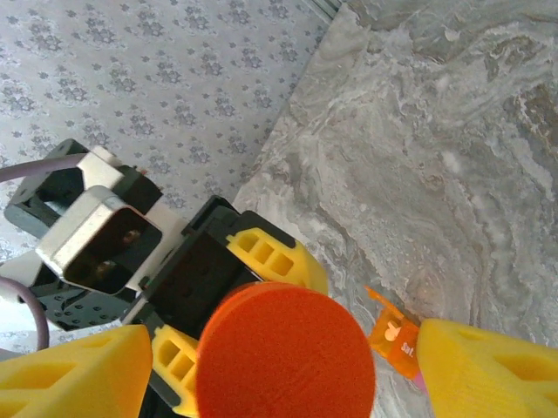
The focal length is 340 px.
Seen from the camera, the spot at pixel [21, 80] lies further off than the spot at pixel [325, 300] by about 0.485 m.
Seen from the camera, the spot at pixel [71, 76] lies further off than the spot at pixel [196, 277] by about 0.398 m.
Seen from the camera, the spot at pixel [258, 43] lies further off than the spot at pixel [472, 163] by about 0.387 m.
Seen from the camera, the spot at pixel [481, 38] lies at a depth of 0.373 m.
